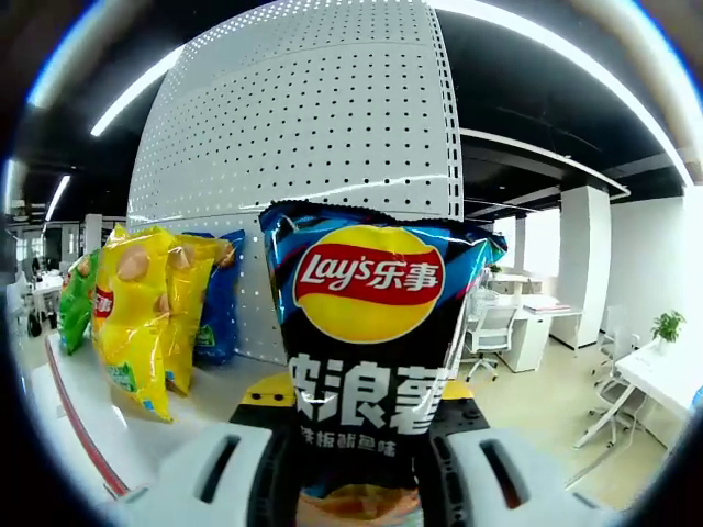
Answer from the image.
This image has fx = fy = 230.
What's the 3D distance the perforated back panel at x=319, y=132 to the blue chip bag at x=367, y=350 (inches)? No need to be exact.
12 in

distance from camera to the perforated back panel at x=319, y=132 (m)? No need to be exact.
0.27 m

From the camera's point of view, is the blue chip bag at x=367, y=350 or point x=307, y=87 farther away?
point x=307, y=87

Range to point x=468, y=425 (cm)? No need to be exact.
6 cm

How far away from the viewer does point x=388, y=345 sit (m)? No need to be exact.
0.06 m

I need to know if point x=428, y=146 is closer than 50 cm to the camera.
yes

